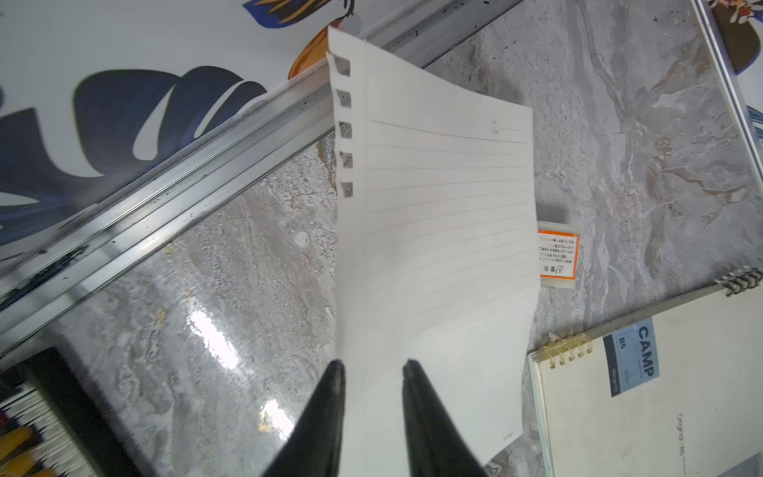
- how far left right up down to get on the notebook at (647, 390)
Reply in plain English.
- Move 26.1 cm right and 15.9 cm down to align with the notebook at (647, 390).
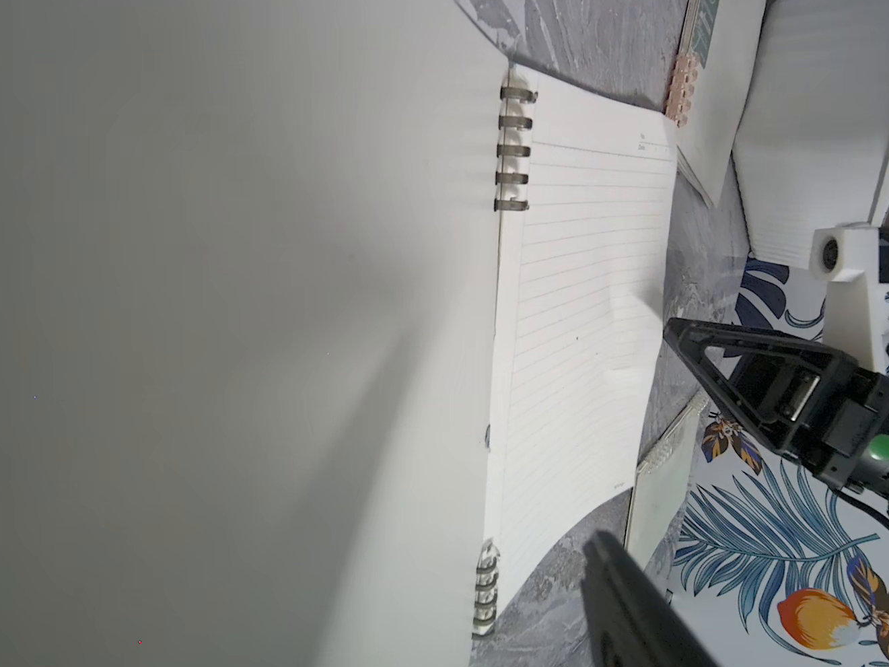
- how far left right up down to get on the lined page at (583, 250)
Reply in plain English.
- Move 5.8 cm right and 0.1 cm up to align with the lined page at (583, 250).
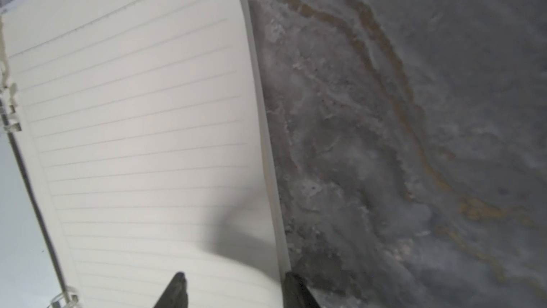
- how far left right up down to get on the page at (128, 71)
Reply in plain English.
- Move 4.7 cm left and 7.0 cm up to align with the page at (128, 71).
